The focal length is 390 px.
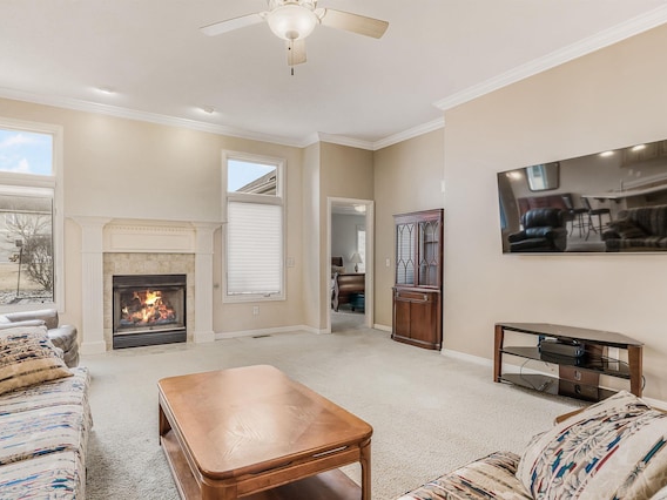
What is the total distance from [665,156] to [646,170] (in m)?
0.14

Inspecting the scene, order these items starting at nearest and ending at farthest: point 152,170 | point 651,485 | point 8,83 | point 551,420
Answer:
point 651,485
point 551,420
point 8,83
point 152,170

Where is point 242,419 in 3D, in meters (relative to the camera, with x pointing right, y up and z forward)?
(-0.43, -0.81, 1.83)

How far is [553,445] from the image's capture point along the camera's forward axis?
139cm

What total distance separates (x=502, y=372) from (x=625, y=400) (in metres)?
2.83

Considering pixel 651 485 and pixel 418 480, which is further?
pixel 418 480

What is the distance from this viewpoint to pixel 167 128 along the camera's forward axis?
17.4ft

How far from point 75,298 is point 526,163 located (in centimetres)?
544

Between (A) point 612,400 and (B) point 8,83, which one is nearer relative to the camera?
(A) point 612,400

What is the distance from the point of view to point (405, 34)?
3346 mm

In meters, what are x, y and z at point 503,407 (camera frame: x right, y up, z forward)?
(1.37, -1.28, 3.20)

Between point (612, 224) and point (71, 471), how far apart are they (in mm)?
4013

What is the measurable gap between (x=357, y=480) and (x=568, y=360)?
7.23 feet

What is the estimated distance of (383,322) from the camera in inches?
259

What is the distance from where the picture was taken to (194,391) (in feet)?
7.23

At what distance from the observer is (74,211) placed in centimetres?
467

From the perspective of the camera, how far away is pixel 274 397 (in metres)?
2.14

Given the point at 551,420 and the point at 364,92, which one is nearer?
the point at 551,420

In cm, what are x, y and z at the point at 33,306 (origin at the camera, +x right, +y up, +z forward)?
(-358, -68, 448)

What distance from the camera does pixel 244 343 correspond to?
541cm

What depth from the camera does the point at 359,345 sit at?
534cm

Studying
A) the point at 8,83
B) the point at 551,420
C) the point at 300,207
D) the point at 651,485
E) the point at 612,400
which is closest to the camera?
the point at 651,485

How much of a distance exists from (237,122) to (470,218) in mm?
3434
